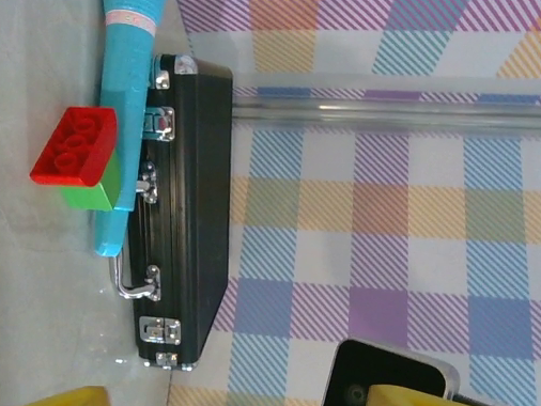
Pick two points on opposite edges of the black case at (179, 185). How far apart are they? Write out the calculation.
Physical span ≈ 28.9 cm
Edges: (175, 368), (183, 56)
Span in the image = √((183 − 175)² + (368 − 56)²) = 312 px
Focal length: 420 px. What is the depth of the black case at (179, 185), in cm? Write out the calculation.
Distance from the camera = focal length × physical span ÷ span in the image = 420 × 28.9 ÷ 312 = 38.9 cm
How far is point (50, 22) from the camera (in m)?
0.249
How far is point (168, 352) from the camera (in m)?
0.422
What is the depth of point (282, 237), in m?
0.692
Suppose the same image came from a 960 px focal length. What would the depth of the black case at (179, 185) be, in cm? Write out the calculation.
Distance from the camera = focal length × physical span ÷ span in the image = 960 × 28.9 ÷ 312 = 88.9 cm
